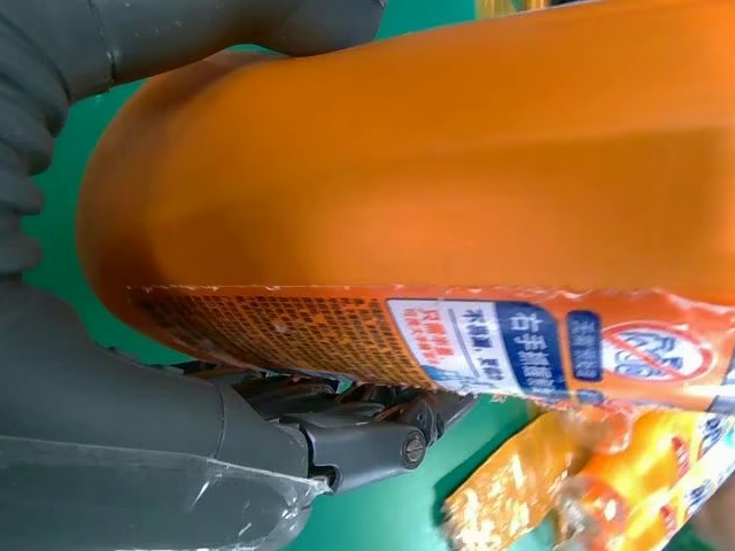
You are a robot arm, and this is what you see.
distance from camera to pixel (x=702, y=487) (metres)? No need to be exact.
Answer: ~0.46m
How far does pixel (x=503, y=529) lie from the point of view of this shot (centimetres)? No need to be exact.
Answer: ~41cm
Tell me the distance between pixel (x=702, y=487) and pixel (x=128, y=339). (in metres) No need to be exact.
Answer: ~0.52m
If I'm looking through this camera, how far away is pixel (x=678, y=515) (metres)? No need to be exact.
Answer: ~0.45m
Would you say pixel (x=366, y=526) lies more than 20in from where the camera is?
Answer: no
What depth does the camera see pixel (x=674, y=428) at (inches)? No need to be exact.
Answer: ~16in
